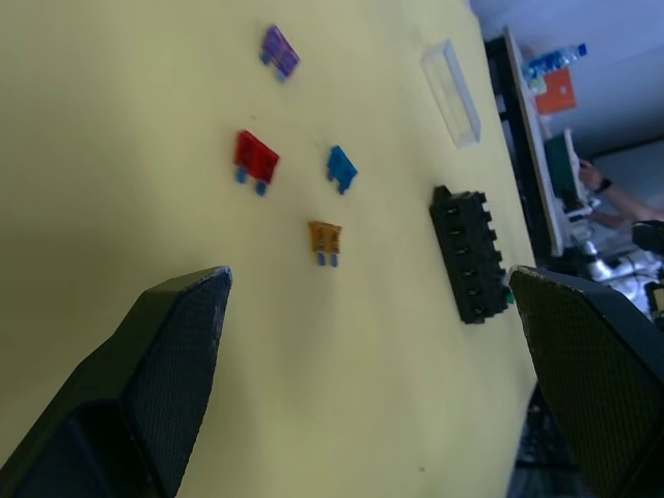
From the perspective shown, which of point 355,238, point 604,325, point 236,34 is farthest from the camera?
point 355,238

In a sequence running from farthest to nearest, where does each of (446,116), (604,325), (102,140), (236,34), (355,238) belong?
(446,116) > (355,238) > (236,34) > (102,140) > (604,325)

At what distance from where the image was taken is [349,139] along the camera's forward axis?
0.227 meters

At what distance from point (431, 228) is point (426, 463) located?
0.158 meters

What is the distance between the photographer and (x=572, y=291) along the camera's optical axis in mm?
75

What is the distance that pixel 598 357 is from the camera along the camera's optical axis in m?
0.067

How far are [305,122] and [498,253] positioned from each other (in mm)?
191

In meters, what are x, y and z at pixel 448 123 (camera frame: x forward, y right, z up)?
(0.407, 0.116, 0.124)

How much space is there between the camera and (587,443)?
2.80 inches

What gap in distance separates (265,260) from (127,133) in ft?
0.202

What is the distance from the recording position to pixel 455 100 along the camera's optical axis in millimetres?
407

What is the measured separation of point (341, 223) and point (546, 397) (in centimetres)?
13.0

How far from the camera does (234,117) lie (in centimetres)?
15.4

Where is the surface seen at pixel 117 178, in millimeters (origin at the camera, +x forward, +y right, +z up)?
(109, -58, 19)

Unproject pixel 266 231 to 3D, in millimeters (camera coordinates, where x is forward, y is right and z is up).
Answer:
(154, -25, 6)

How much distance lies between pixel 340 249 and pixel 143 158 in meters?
0.101

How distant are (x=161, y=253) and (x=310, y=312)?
0.228 ft

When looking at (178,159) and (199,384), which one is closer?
(199,384)

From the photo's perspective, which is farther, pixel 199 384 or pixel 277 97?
pixel 277 97

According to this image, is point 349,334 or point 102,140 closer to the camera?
point 102,140

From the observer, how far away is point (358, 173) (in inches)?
8.93

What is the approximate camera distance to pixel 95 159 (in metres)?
0.106

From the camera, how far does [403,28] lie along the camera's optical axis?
361 mm
